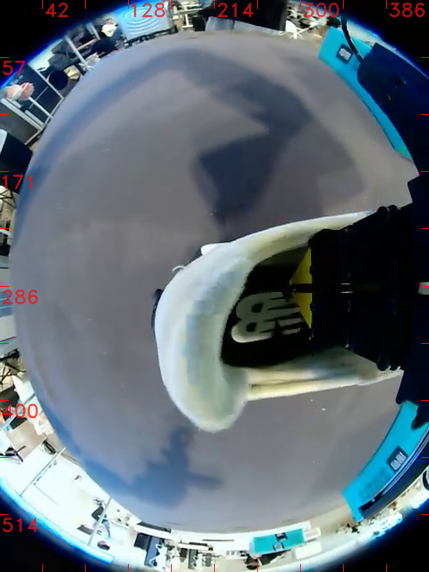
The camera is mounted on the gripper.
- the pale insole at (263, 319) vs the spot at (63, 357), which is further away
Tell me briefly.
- It's the spot at (63, 357).
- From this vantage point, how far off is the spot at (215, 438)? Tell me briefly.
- Approximately 161 mm.
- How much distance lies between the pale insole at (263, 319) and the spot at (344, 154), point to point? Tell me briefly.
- Close to 213 mm.
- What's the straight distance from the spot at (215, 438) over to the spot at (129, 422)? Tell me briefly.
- Straight line: 104 mm.
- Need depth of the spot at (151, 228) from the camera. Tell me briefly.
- The camera is 153 mm from the spot at (151, 228).
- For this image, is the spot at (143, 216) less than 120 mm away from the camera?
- No.
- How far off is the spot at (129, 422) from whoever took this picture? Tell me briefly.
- Its depth is about 164 mm.
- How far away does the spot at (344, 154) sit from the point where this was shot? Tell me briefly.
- Maybe 141 mm.
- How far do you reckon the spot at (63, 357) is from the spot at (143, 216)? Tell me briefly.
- I get 197 mm.
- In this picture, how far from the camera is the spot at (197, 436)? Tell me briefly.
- It's roughly 162 mm from the lens.
